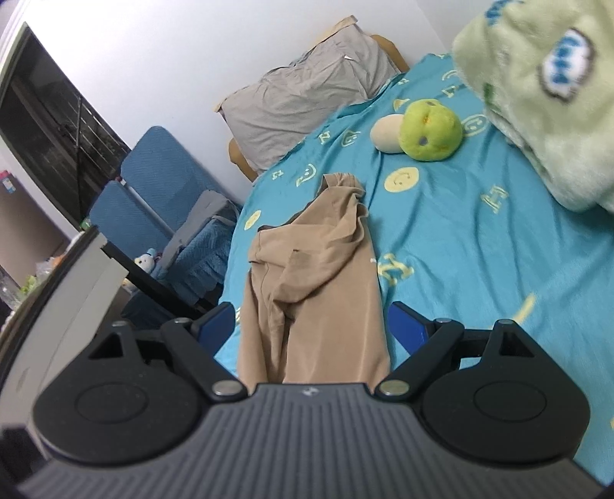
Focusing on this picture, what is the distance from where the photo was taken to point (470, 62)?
0.284 metres

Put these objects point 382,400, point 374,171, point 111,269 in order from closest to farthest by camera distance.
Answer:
point 382,400, point 374,171, point 111,269

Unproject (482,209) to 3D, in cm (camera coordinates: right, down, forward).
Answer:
(22.7, -3.8, 33.3)

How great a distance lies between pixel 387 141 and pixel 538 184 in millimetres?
314

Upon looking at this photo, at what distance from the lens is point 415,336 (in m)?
0.099

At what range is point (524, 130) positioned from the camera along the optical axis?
0.227 metres

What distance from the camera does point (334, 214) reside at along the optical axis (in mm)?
458

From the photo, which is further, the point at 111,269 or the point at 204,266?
the point at 204,266

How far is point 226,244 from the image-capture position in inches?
43.66

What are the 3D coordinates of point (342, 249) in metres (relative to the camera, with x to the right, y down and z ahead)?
(0.041, 0.016, 0.384)

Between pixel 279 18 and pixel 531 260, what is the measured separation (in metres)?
1.251

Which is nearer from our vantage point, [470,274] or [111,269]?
[470,274]

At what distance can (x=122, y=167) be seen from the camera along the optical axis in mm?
1242

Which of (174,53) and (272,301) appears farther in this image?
(174,53)

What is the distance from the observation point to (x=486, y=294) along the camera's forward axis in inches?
9.60

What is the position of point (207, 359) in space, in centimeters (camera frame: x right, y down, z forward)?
(-2.8, 3.3, 6.8)

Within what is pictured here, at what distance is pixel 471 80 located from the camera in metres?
0.307

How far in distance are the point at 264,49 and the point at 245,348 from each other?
3.844 ft

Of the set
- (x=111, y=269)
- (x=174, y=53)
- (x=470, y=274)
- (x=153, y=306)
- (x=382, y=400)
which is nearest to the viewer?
(x=382, y=400)

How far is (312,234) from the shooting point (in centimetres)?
44.3

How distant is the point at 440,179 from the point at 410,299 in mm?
231

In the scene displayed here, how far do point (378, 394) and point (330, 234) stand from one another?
1.214 ft

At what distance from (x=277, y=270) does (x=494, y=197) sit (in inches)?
13.18
